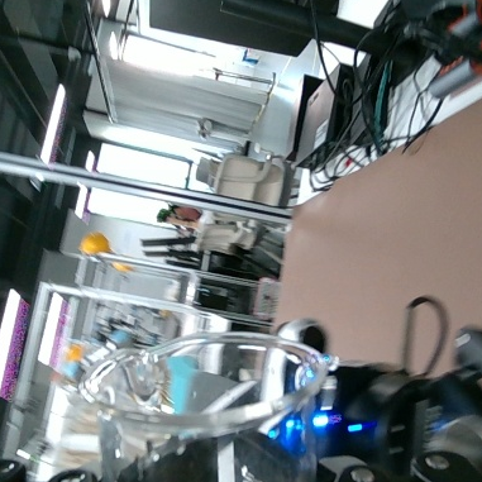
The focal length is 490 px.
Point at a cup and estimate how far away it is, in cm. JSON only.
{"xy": [209, 459], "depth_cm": 9.0}
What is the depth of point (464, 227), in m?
0.571
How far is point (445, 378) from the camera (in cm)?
26.0
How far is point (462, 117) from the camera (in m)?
0.624
